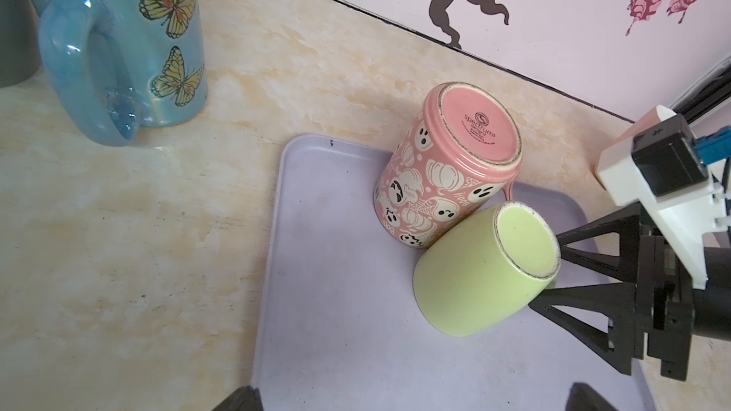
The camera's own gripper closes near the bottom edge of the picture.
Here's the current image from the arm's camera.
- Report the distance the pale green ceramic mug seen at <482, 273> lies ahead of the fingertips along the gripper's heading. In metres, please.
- Roughly 0.119 metres ahead of the tips.
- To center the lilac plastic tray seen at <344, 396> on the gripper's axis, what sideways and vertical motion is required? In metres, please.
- The alignment correction needed for the lilac plastic tray seen at <344, 396> in the end effector's frame is 0.045 metres left and 0.112 metres down.
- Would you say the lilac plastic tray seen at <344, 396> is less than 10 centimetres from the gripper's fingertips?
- no
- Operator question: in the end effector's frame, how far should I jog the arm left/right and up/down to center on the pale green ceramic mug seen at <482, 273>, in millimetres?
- It's 50 millimetres right and 39 millimetres down in the gripper's frame.
